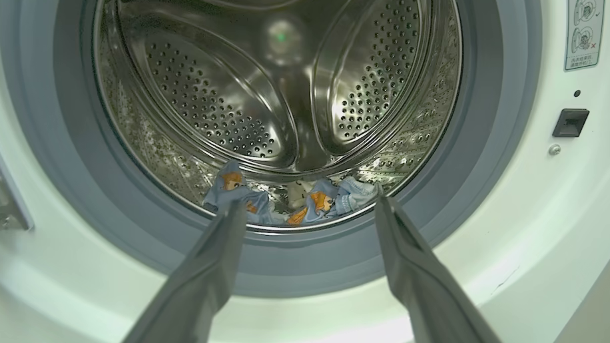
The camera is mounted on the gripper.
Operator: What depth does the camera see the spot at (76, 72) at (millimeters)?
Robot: 210 mm from the camera.
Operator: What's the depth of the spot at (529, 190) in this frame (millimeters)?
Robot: 257 mm, roughly.
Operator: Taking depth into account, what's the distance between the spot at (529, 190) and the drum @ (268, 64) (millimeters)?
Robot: The distance is about 384 mm.
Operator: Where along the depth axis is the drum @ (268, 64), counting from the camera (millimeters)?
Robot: It's roughly 501 mm from the lens.
